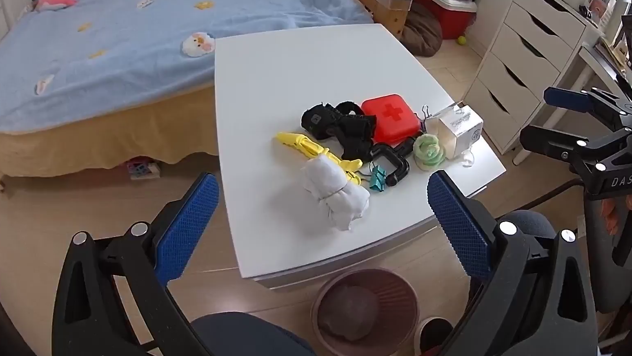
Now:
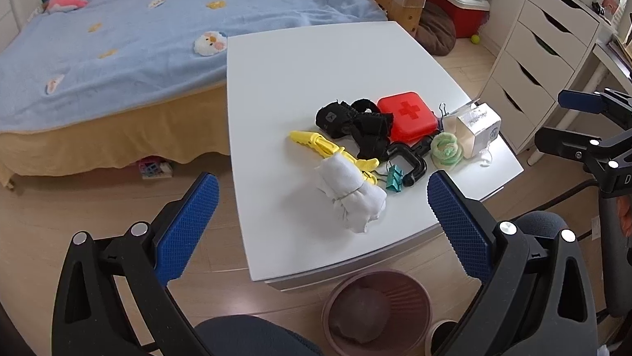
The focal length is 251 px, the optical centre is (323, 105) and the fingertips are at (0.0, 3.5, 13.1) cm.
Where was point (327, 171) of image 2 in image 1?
[312, 172]
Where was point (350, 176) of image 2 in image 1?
[334, 176]
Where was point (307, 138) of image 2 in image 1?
[293, 139]
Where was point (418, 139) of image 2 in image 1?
[400, 140]
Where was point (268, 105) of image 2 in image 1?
[255, 107]
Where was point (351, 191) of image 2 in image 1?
[335, 191]
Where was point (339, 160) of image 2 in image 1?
[323, 161]
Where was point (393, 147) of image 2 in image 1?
[376, 148]
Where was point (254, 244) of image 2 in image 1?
[243, 242]
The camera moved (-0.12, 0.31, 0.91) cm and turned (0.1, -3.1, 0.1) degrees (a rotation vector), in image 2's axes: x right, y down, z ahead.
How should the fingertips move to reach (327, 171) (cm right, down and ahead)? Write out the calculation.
Match in image 1: (312, 172)
Lens distortion: small
Without the rotation = (312, 172) rotated by (-0.1, 3.1, -0.1) degrees = (326, 172)
Parallax in x = 326 − 327 = -1 px, too small to triangulate
Estimated depth ≈ 20.9 cm
Right of the camera = (x − centre x) × depth ÷ focal length = (327 − 323) × 20.9 ÷ 251 = 0.3 cm
Down from the camera = (y − centre y) × depth ÷ focal length = (171 − 105) × 20.9 ÷ 251 = 5.5 cm
From the fingertips = (right, down, depth) − fingertips = (0.3, 5.5, 20.9) − (0.0, 3.5, 13.1) = (0.3, 2.0, 7.8) cm
Would the fingertips close on that exact spot? no
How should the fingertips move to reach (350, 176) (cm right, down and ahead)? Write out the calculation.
Match in image 1: (334, 176)
Lens distortion: small
Without the rotation = (334, 176) rotated by (-0.1, 3.1, -0.1) degrees = (348, 177)
Parallax in x = 348 − 350 = -2 px, too small to triangulate
Estimated depth ≈ 20.5 cm
Right of the camera ≈ 2.2 cm
Down from the camera ≈ 6.0 cm
From the fingertips = (right, down, depth) − fingertips = (2.2, 6.0, 20.5) − (0.0, 3.5, 13.1) = (2.2, 2.5, 7.4) cm
Would the fingertips close on that exact spot? no
